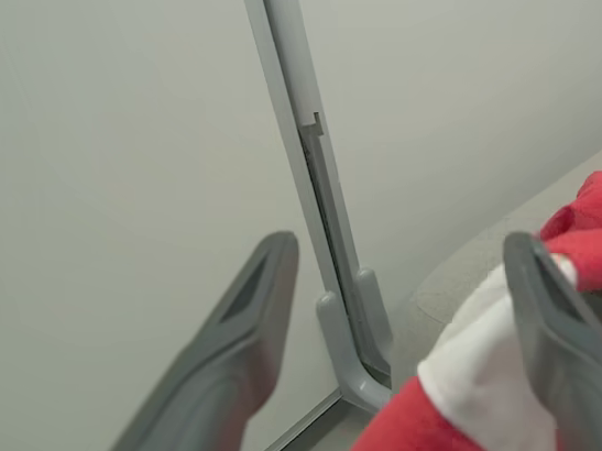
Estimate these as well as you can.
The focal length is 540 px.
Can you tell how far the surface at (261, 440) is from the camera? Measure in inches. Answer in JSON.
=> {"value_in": 30.5}
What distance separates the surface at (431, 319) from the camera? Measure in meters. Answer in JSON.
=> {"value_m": 0.529}
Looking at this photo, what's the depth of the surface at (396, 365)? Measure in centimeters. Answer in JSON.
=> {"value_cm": 58.3}
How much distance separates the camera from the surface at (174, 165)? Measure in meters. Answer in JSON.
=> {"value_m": 0.656}
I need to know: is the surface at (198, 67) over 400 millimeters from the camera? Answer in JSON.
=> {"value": true}
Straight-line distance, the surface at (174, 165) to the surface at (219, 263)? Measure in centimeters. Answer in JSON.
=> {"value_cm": 13.5}
